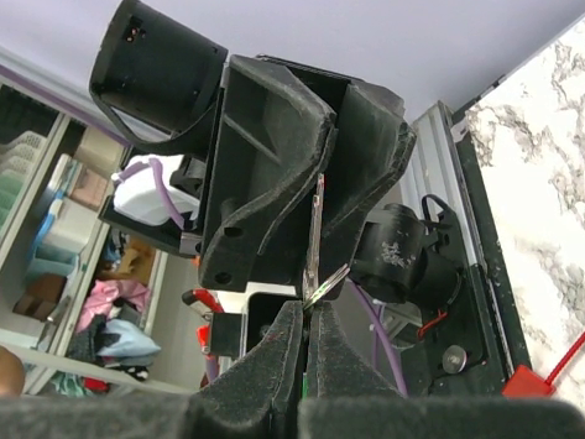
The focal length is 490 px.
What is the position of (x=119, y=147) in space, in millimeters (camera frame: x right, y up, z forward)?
(-907, 374, 2657)

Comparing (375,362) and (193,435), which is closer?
(193,435)

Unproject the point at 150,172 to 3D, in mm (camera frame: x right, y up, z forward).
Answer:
(-129, 42, 457)

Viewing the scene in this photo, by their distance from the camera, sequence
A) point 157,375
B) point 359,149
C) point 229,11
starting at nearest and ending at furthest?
point 359,149, point 229,11, point 157,375

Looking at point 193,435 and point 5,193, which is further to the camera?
point 5,193

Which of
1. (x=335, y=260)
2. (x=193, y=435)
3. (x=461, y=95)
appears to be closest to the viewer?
(x=193, y=435)

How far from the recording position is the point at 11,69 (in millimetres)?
654

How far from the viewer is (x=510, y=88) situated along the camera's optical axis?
0.590 m

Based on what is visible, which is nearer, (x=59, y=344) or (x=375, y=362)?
(x=375, y=362)

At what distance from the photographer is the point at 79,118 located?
0.699m

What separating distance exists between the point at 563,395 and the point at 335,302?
0.361 meters

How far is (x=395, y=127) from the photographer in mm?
138

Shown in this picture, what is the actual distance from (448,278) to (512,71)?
1.018ft

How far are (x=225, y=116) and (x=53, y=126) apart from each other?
2.598 meters

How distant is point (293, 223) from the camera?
221 millimetres

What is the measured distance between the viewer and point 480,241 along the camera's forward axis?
1.766ft

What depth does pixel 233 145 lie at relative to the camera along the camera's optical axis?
20.1 cm

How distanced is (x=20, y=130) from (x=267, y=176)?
2658mm

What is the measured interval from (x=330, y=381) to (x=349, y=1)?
59.6 centimetres

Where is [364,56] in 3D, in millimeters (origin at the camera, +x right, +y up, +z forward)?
(97, 218, 656)

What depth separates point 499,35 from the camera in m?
0.616

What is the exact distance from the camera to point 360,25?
0.620 metres

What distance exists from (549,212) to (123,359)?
1847 mm
